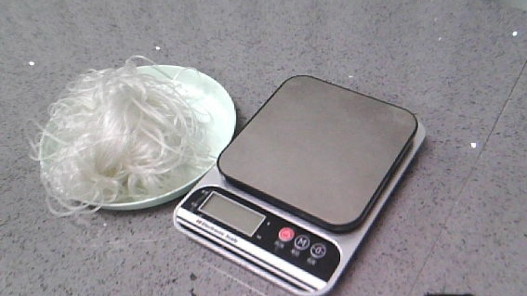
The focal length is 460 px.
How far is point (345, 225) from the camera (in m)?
0.351
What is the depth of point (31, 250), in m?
0.393
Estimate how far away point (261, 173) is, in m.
0.383
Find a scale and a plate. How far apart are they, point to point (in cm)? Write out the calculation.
Scale: at (290, 199), depth ≈ 36.6 cm
Plate: at (203, 93), depth ≈ 48.5 cm
Offset in the image plane ≈ 14.8 cm
Depth offset = 48.5 - 36.6 = 11.9 cm
Straight-line distance = √(offset in the image plane² + depth offset²) = √(14.8² + 11.9²) = 19.0 cm
